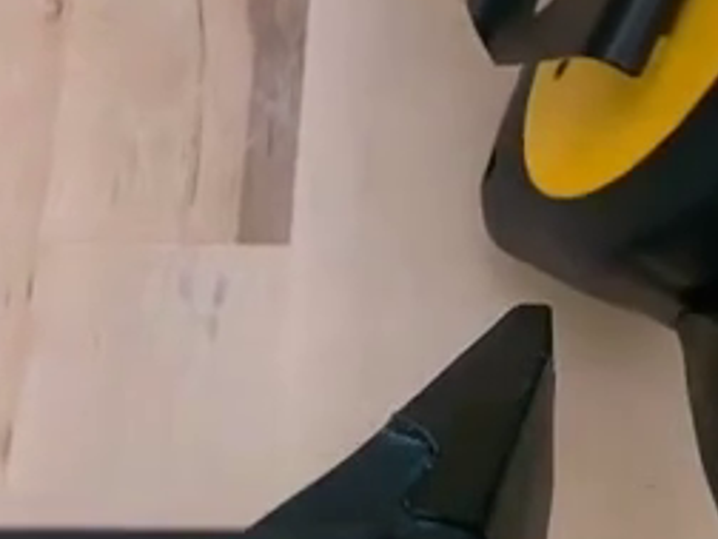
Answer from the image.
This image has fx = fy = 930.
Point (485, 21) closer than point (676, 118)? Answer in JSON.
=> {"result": false}
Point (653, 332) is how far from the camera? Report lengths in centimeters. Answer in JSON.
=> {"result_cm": 15.4}
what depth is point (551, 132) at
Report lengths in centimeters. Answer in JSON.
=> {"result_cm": 11.0}
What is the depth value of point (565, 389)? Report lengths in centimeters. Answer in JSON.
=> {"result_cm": 15.4}
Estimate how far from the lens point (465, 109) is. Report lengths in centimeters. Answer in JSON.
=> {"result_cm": 16.7}
